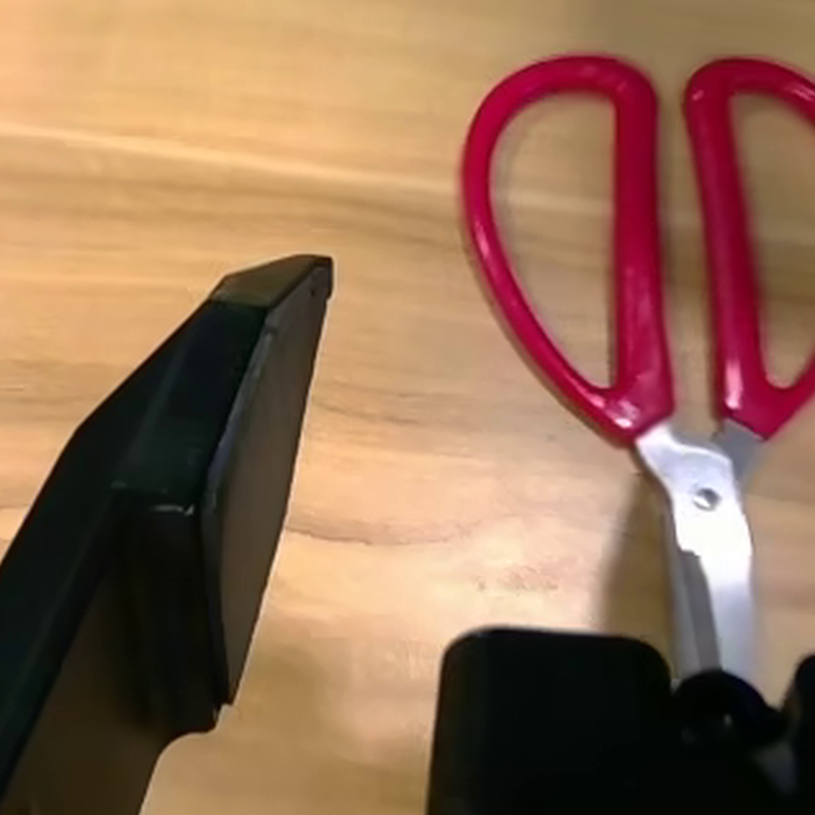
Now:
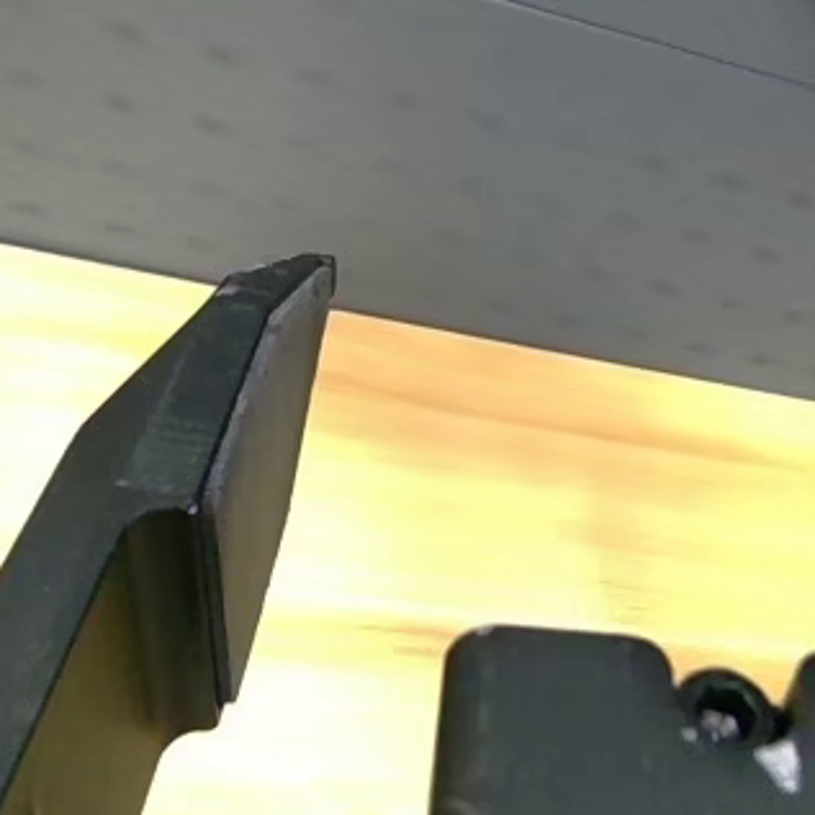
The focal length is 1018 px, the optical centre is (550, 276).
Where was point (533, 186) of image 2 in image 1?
out of view
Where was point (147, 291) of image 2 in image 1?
out of view
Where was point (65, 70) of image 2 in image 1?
out of view
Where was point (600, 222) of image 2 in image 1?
out of view
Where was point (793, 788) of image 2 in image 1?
on the gripper
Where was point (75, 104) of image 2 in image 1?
out of view
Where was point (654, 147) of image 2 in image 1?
out of view
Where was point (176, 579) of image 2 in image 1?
on the gripper
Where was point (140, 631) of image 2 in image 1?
on the gripper
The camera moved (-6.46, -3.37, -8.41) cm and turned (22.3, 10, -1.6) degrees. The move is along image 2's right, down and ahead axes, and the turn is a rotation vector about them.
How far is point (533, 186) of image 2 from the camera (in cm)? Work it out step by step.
Same point in image 1: out of view, so can't triangulate
Depth ≈ 28.6 cm
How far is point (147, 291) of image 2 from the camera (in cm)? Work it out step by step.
Same point in image 1: out of view, so can't triangulate
Depth ≈ 30.5 cm
